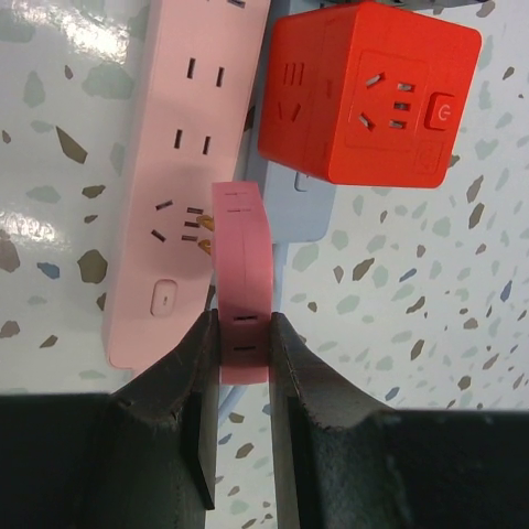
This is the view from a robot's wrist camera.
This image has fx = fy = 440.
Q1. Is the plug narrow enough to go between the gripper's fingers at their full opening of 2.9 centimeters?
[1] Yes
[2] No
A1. 1

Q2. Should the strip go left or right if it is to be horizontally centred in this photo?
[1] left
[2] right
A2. 2

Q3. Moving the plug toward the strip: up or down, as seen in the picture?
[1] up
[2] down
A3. 1

